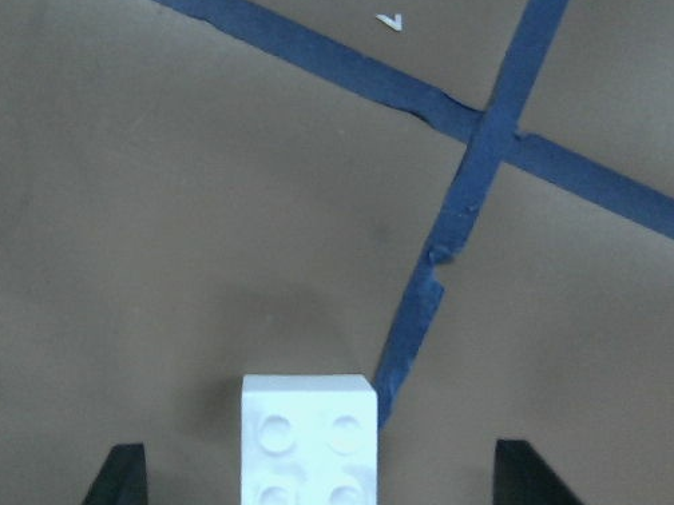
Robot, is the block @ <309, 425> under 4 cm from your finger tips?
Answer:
Yes.
